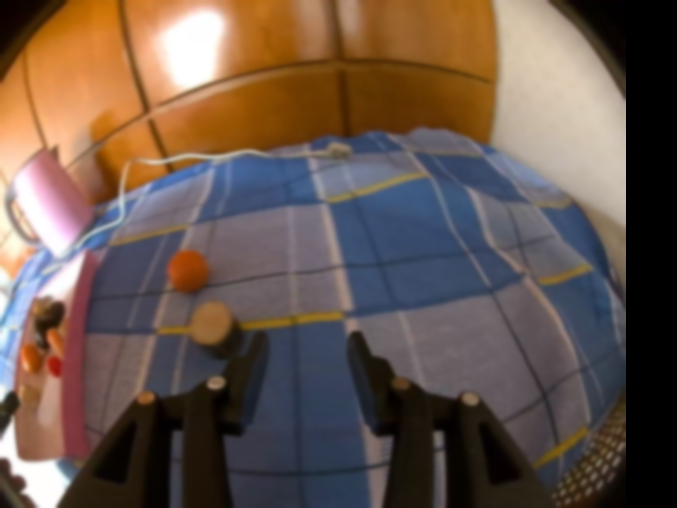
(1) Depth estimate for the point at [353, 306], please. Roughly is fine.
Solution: Looks like 180 mm.
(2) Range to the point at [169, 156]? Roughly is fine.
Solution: Depth: 418 mm.
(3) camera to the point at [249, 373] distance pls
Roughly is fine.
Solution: Estimated at 82 mm.
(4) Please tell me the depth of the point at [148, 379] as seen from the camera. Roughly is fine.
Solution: Depth: 152 mm.
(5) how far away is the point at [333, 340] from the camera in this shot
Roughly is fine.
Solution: 163 mm from the camera.
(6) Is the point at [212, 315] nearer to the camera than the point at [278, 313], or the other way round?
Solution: Closer: the point at [212, 315]
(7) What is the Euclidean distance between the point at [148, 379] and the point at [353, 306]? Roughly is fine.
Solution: roughly 179 mm
